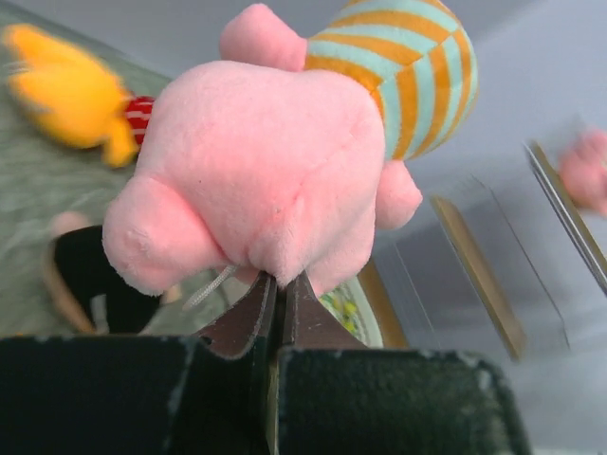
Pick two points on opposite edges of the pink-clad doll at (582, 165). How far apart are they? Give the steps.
True size ~ 10.8 cm
Opposite edges: (582, 134), (582, 208)
Size in pixels = 208 - 134 = 74 px
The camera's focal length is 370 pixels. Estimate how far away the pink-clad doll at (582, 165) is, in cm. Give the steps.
Depth = focal length * true size / size in pixels = 370 * 10.8 / 74 = 54.0 cm
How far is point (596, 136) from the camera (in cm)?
52.3
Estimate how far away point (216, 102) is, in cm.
12.3
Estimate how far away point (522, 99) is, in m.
0.797
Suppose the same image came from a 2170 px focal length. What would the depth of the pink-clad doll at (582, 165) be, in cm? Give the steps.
Depth = focal length * true size / size in pixels = 2170 * 10.8 / 74 = 316.7 cm
